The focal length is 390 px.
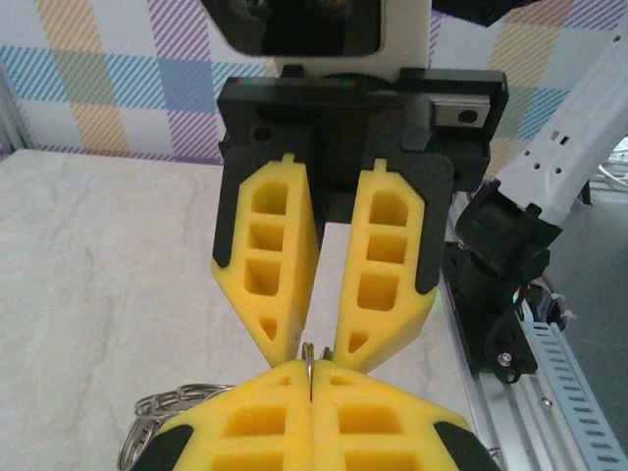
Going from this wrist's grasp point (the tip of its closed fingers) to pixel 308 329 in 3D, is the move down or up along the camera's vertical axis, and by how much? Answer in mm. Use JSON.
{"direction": "down", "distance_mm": 67}

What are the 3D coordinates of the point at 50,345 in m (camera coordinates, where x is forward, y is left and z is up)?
(0.390, 0.264, -0.112)

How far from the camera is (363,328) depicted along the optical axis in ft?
0.336

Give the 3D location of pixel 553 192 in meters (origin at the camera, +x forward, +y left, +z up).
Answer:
(0.342, -0.220, 0.039)

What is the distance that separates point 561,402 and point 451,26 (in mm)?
509

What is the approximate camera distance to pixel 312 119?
123mm

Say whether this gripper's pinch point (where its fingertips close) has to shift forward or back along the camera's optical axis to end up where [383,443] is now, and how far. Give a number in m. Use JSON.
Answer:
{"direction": "back", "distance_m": 0.035}

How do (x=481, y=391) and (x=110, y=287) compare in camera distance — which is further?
(x=110, y=287)

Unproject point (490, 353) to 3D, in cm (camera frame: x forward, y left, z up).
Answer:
(39.6, -18.8, -12.1)

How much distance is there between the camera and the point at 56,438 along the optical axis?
0.324 metres

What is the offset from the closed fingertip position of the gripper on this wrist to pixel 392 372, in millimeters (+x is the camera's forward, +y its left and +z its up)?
(299, -85, -103)

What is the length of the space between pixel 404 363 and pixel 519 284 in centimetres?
14.8

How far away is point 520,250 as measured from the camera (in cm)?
36.4

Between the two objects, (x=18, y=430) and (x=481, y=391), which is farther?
(x=481, y=391)

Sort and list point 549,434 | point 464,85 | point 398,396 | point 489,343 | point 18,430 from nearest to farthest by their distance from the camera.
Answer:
1. point 398,396
2. point 464,85
3. point 18,430
4. point 549,434
5. point 489,343

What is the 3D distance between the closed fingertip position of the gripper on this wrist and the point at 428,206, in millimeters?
56

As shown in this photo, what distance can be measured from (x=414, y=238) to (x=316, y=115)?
50mm

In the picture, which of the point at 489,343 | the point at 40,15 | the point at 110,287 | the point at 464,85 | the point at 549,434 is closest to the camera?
the point at 464,85

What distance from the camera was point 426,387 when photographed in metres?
0.380

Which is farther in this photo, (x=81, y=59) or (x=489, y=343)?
(x=81, y=59)

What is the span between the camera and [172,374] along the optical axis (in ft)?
1.231

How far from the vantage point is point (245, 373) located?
0.381 meters

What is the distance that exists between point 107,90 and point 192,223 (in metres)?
0.318

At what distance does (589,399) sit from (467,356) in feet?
0.389

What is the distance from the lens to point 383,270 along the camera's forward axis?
105 millimetres

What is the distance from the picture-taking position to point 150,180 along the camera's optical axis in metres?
0.636

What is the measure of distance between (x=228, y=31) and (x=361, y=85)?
4.3cm
